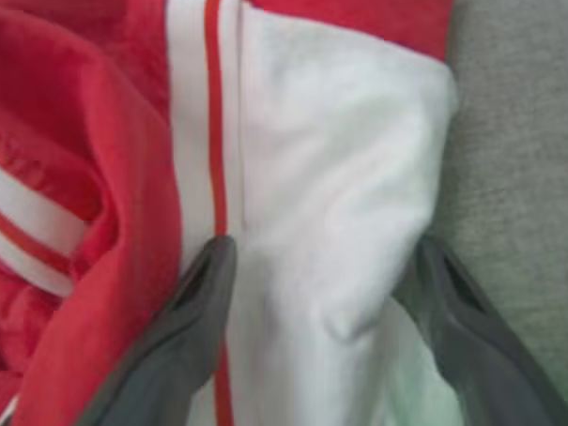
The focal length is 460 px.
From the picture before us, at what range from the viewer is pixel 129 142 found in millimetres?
92

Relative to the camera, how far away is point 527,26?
13.0 cm

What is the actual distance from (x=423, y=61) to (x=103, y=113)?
0.074 m

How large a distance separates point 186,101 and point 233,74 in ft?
0.043

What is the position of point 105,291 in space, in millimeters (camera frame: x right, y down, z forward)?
(-32, 14, 84)

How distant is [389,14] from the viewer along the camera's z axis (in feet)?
0.390

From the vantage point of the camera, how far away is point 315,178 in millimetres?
107

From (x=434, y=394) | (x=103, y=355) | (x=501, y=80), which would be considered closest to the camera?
(x=103, y=355)

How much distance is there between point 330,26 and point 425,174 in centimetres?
4.5

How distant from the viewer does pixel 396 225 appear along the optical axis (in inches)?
3.85

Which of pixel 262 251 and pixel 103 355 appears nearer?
pixel 103 355

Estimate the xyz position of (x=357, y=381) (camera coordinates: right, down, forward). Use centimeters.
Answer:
(1.5, 3.5, 9.2)

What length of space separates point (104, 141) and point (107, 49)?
29mm

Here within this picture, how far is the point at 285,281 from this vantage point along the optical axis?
10.3 cm

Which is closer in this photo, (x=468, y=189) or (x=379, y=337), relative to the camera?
(x=379, y=337)

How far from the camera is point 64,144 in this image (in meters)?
0.099

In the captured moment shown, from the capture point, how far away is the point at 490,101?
0.412 ft

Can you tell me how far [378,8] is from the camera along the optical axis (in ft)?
0.388

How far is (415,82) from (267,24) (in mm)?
39

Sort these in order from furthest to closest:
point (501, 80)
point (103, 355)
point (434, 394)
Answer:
point (501, 80) > point (434, 394) > point (103, 355)

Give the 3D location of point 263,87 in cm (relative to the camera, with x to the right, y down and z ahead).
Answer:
(-0.5, -3.0, 11.2)

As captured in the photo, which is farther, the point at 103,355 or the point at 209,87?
the point at 209,87

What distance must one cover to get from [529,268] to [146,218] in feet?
0.292
